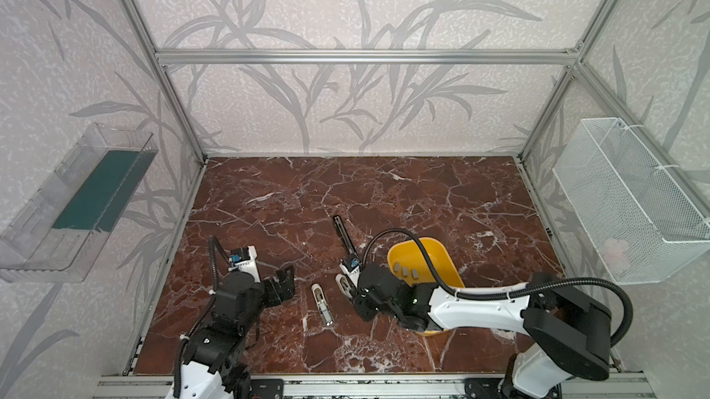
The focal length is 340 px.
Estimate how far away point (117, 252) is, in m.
0.84
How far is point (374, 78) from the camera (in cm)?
105.2
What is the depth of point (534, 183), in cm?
122.4
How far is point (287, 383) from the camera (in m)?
0.79
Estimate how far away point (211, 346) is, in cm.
57.8
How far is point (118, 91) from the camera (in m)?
0.84
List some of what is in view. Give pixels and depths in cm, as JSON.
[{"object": "black stapler", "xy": [340, 228], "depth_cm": 101.7}, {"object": "aluminium frame crossbar", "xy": [163, 56], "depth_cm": 95.1}, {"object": "white wire mesh basket", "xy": [637, 236], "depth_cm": 77.4}]
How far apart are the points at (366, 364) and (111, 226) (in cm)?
62.3
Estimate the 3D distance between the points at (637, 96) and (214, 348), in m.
1.06
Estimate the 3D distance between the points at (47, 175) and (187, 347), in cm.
42.4
